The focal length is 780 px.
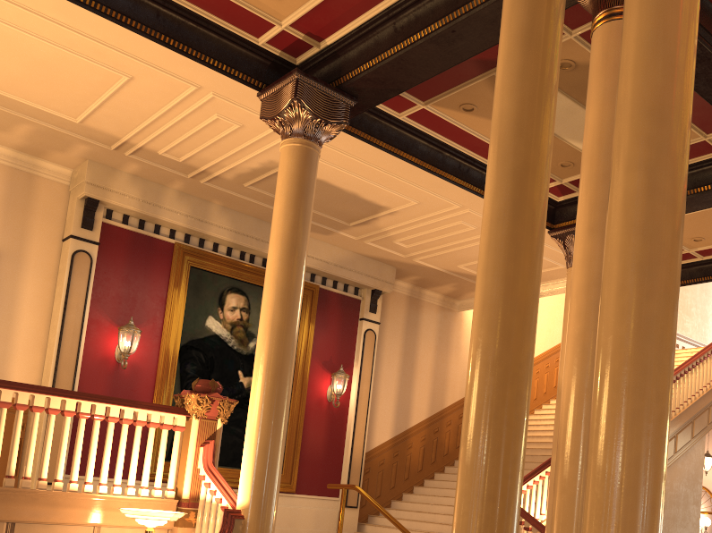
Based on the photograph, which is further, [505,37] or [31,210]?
[31,210]

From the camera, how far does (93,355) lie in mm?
10829

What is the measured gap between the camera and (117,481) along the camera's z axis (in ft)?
23.4

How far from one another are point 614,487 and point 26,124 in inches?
354

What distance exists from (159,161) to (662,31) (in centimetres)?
799

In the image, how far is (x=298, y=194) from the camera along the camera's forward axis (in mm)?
7245

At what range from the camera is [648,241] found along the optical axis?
3.44 meters

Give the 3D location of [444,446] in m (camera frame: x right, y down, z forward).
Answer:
(1.75, 3.46, 14.73)

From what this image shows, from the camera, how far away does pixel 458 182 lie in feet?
30.2

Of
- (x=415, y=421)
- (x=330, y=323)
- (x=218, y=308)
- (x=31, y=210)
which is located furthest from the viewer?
(x=415, y=421)

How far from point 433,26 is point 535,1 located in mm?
2085

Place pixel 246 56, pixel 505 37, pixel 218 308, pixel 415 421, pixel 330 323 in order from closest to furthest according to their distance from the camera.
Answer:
pixel 505 37
pixel 246 56
pixel 218 308
pixel 330 323
pixel 415 421

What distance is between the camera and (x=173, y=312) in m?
11.6

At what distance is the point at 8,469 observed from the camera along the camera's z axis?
662 cm

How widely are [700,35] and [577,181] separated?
3362 mm

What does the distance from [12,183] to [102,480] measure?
5.30 metres

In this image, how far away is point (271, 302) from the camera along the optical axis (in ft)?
22.9

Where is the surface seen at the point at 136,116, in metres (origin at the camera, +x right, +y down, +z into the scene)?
(-2.48, -1.63, 9.57)

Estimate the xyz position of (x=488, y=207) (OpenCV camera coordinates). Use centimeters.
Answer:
(71, -31, 428)

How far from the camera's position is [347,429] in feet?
43.1

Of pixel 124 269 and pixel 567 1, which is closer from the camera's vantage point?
pixel 567 1

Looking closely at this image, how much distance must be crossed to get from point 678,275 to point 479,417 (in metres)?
1.17
